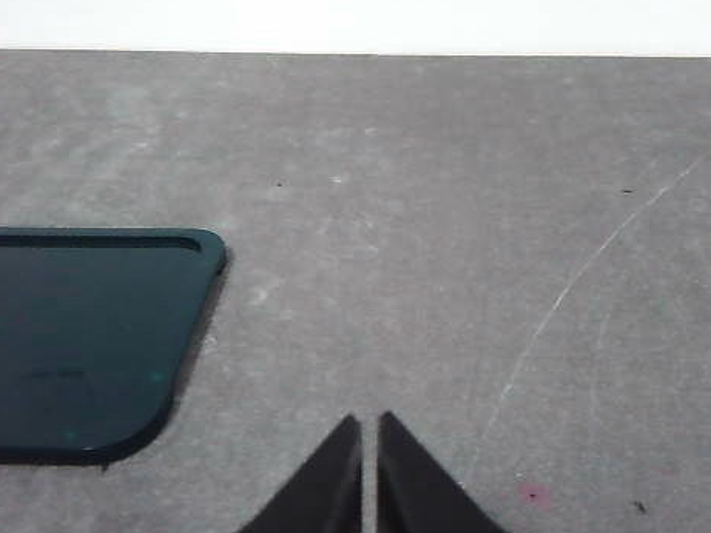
| camera range to the spot at (202, 311) (inches) | 13.2 |
| the spot at (477, 113) camera depth (inches) | 22.0 |
| Euclidean the spot at (358, 412)–the spot at (528, 333) (inches) | 3.7 |
| the spot at (167, 93) camera distance (inches) | 23.7 |
